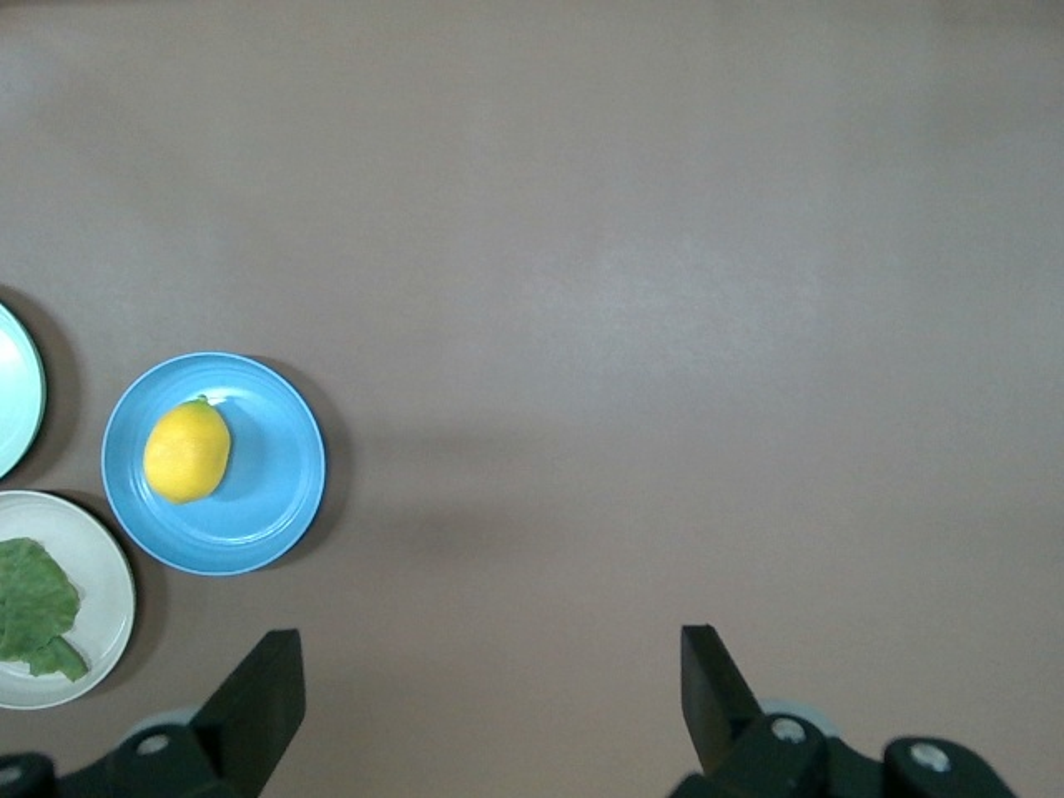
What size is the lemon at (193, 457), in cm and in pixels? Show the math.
Actual size: about 7.0 cm
Edge pixels: (157, 422), (219, 483)
Apparent size = sqrt((219 - 157)^2 + (483 - 422)^2) = 87 px
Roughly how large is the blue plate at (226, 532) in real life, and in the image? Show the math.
Actual size: about 19.8 cm
Edge pixels: (102, 463), (325, 463)
Apparent size = 325 - 102 = 223 px
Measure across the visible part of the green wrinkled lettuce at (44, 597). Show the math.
Actual size: about 11.1 cm
Edge pixels: (44, 549), (44, 674)
Apparent size = 674 - 549 = 125 px
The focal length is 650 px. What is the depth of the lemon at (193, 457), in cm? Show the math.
Depth = focal length * actual size / apparent size = 650 * 7.0 / 87 = 52.3 cm
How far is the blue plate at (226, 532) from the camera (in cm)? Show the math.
Depth = focal length * actual size / apparent size = 650 * 19.8 / 223 = 57.7 cm
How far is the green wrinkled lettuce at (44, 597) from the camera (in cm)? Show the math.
Depth = focal length * actual size / apparent size = 650 * 11.1 / 125 = 57.7 cm
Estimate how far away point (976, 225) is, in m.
0.559
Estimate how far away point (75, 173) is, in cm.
57.3
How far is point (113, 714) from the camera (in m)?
0.593
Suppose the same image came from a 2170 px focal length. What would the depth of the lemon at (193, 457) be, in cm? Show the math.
Depth = focal length * actual size / apparent size = 2170 * 7.0 / 87 = 174.6 cm
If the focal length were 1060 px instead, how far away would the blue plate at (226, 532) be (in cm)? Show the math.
Depth = focal length * actual size / apparent size = 1060 * 19.8 / 223 = 94.1 cm
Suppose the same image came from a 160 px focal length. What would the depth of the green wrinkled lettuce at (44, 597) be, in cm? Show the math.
Depth = focal length * actual size / apparent size = 160 * 11.1 / 125 = 14.2 cm
